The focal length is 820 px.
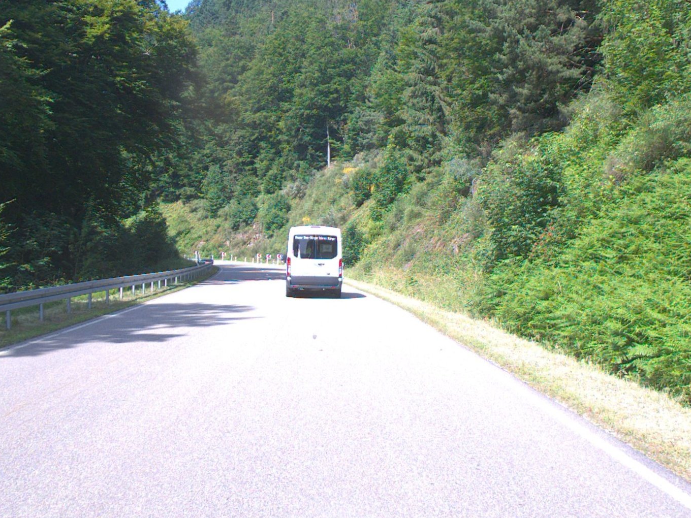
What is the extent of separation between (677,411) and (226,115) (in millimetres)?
39781

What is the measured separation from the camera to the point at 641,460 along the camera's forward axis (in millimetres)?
6249

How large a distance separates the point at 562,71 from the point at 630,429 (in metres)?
36.3

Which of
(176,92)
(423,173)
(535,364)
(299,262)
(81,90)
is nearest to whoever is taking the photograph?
(535,364)

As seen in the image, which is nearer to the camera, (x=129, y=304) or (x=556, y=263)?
(x=556, y=263)

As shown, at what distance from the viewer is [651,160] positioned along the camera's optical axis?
21245mm

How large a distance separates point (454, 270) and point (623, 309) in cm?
2063

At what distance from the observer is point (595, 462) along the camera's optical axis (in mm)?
6081

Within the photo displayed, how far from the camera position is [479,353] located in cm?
1312

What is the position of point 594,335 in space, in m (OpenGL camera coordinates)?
(4.42, -1.29, -14.58)

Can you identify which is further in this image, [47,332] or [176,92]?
[176,92]

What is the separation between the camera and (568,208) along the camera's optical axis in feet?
69.5

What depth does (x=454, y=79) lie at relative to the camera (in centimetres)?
5717

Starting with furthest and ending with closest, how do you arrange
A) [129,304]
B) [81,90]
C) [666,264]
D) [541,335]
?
1. [81,90]
2. [129,304]
3. [541,335]
4. [666,264]

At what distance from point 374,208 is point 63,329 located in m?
58.5

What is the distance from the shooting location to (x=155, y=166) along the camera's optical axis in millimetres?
45782

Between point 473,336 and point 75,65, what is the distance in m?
33.6

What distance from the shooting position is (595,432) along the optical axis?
23.9 ft

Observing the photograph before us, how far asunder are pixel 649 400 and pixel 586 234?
12.5 metres

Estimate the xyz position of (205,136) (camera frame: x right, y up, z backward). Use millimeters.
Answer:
(-8014, 6636, -46766)

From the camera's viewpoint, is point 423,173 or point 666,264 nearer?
point 666,264

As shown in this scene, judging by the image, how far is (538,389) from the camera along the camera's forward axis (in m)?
9.52

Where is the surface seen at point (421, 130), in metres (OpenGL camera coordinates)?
(6.28, 10.01, -67.00)
